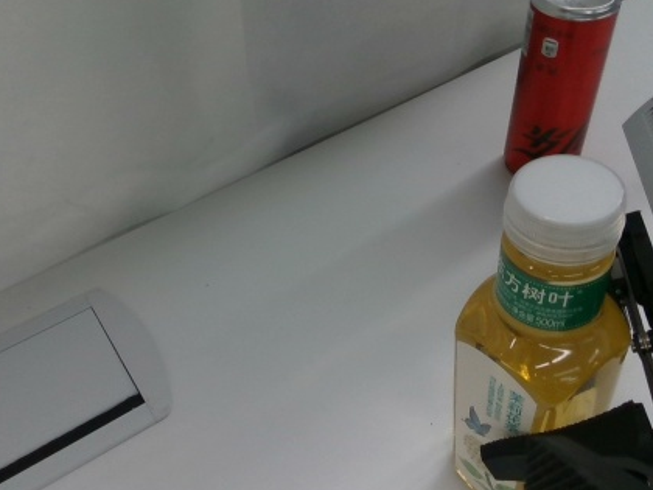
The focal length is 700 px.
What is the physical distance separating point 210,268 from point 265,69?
0.155 metres

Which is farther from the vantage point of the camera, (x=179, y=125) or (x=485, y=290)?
(x=179, y=125)

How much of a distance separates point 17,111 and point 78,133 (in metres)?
0.045

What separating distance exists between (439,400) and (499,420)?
12.2cm

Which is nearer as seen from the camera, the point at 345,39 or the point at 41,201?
the point at 41,201

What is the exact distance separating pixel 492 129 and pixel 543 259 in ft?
1.111

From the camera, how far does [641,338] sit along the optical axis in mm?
271

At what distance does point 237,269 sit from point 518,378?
0.876ft

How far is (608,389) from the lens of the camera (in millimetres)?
286

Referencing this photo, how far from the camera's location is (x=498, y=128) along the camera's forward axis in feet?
1.829

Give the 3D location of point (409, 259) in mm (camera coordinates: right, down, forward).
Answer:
(57, 10, 484)

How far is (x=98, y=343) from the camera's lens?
1.538 ft

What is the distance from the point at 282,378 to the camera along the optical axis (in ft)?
1.437

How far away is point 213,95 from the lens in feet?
1.673

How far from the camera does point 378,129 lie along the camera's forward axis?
564 millimetres

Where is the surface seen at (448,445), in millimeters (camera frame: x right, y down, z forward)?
(68, 112, 400)

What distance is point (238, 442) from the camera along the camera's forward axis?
1.361 ft

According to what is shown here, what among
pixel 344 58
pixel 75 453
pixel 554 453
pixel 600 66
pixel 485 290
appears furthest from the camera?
pixel 344 58

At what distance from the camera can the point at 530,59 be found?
49.1cm

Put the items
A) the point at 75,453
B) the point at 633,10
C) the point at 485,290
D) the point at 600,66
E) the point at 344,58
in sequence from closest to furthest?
the point at 485,290, the point at 75,453, the point at 600,66, the point at 344,58, the point at 633,10

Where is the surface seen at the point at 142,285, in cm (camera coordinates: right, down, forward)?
(-13.1, 2.9, 49.6)

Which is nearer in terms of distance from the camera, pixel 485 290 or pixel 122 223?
pixel 485 290

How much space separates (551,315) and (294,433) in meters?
0.207
